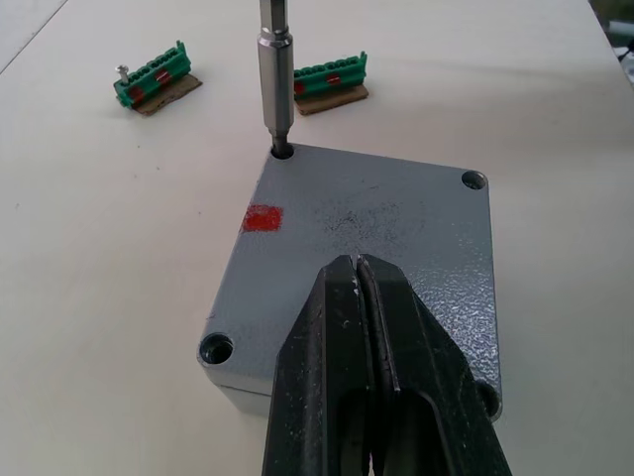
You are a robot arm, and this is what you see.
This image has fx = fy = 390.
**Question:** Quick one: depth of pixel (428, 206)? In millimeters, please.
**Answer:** 115mm

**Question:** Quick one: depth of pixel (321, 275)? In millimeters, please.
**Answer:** 92mm

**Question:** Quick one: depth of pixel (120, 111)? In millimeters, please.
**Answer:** 197mm

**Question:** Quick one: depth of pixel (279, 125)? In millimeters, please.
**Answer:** 113mm

